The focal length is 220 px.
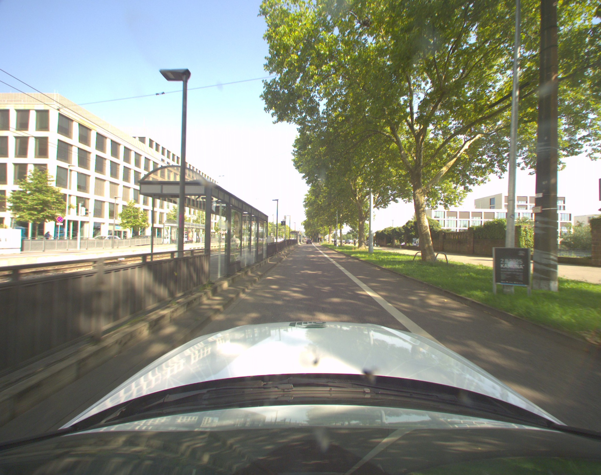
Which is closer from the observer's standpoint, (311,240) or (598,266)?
(598,266)

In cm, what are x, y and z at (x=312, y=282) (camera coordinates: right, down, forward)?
(26, 153, 759)

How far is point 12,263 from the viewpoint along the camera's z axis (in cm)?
1005

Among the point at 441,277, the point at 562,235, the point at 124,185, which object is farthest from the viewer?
the point at 562,235

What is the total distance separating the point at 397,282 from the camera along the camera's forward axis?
756 centimetres

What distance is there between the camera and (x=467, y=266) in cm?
1120

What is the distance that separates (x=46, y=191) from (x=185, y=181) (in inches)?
1254

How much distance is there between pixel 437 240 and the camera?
1074 inches

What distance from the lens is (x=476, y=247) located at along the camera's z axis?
20943 mm

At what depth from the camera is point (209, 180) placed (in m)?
5.63

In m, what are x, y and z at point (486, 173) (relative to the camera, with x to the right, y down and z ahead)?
(14.36, -4.85, 17.75)

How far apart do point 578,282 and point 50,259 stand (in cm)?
2227

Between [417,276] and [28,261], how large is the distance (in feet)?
56.6

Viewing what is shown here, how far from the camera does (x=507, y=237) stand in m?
5.62

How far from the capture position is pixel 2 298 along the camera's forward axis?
3.79m

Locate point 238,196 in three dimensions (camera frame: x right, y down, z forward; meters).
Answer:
(-2.66, -1.56, 9.05)

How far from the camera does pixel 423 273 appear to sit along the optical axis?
8.28 metres

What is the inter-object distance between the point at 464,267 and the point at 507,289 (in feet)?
19.2

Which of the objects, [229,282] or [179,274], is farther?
[229,282]

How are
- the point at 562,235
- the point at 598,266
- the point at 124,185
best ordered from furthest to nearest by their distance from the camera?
the point at 562,235 → the point at 124,185 → the point at 598,266

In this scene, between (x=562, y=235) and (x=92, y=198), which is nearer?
(x=92, y=198)

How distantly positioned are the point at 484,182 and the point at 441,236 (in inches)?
380

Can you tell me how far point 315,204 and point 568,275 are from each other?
1414 inches
